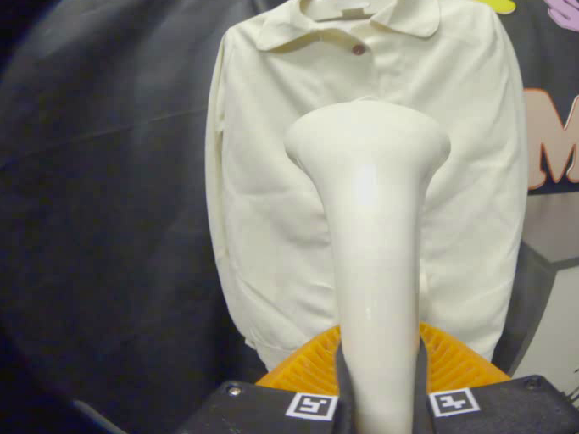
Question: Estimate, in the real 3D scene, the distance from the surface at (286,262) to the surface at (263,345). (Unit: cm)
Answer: 15.7

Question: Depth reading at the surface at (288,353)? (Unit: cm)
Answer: 34.2

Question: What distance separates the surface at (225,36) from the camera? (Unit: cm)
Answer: 32.4

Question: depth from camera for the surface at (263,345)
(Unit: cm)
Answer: 36.1

